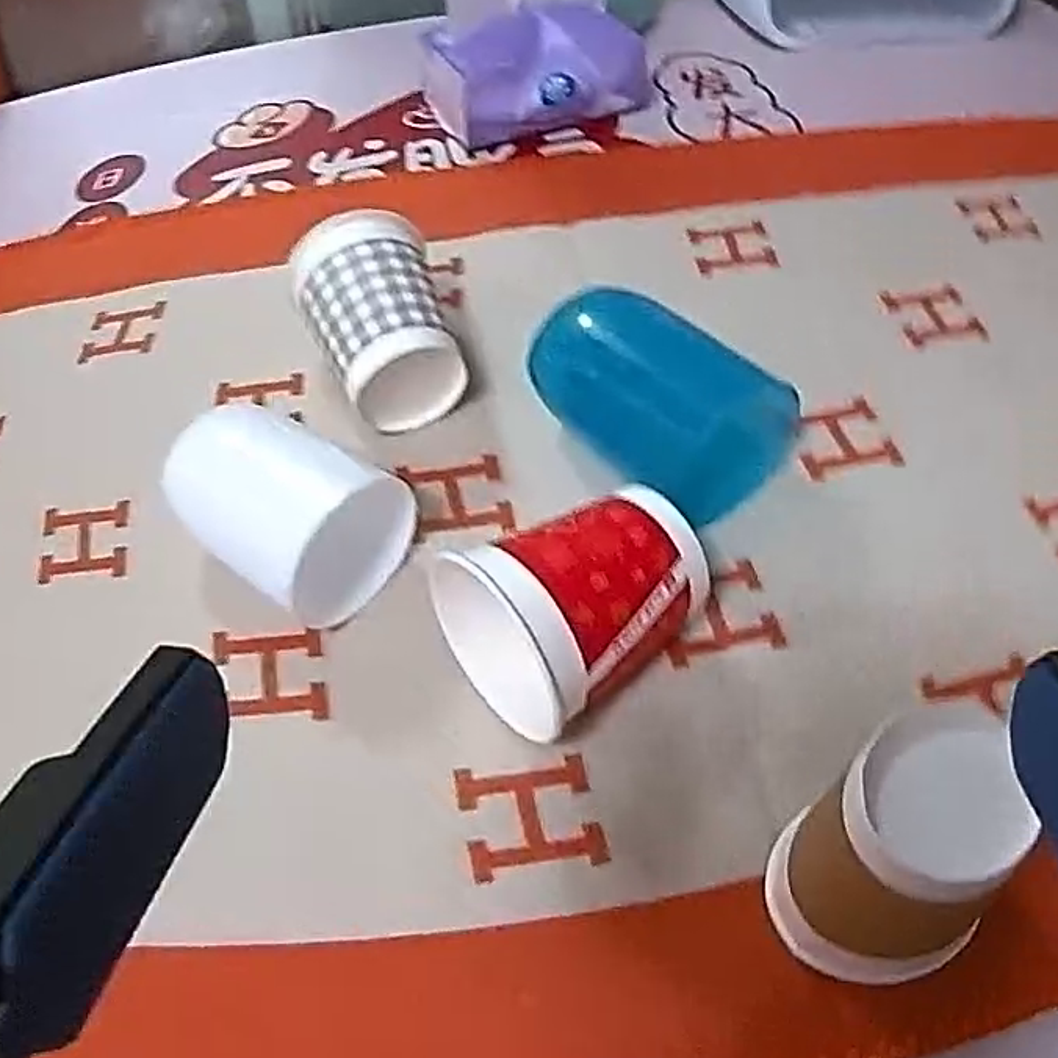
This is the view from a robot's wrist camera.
From where the camera stands, is the white cup @ (285, 512) or the brown paper cup @ (903, 856) closer?
brown paper cup

From where the camera stands, is the red cup @ (575, 606) or the blue plastic cup @ (669, 410) closer?
red cup

From where the camera stands, is the purple tissue pack @ (536, 66) or the checked cup @ (379, 316) closer?
checked cup

I need the width of the blue plastic cup @ (669, 410). [cm] Just the number.
6.8

More than 3 cm wide: is that true of the red cup @ (575, 606)?
yes

Tell me how long the blue plastic cup @ (669, 410) is, end to end. [cm] Just the number.
11.7

how long the red cup @ (575, 606) in real life
[cm] Just the number.
9.7

